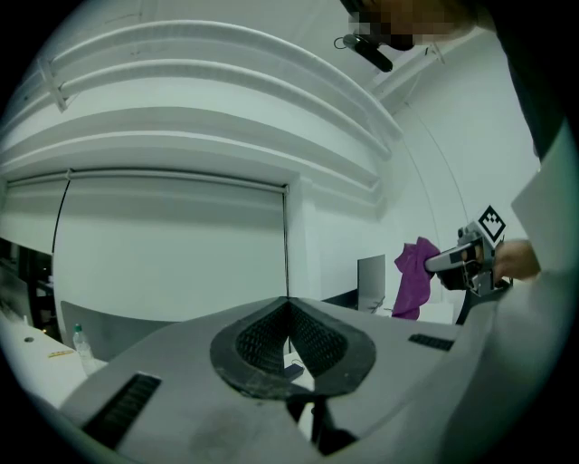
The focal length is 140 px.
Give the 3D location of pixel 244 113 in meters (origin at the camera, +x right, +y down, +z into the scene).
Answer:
(-0.256, -0.688, 0.638)

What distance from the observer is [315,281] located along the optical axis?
739mm

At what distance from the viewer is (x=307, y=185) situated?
2.890ft

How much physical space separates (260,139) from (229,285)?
3.089 ft

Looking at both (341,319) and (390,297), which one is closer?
(341,319)

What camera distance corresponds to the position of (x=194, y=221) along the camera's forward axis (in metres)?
0.703

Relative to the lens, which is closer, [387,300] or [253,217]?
[253,217]

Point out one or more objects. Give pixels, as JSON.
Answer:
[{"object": "cloth", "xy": [414, 275]}]

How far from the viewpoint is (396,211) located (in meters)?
1.167

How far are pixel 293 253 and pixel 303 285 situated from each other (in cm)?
21.7

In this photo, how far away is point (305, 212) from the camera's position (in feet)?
2.686

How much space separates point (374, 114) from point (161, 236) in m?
1.427

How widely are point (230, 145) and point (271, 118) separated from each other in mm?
331

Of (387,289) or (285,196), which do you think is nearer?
(285,196)

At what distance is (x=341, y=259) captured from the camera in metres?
0.916

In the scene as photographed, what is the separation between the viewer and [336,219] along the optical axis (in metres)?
0.974

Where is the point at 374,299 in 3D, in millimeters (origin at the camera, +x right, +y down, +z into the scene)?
(534, 431, 713)

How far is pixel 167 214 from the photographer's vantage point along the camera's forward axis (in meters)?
0.635
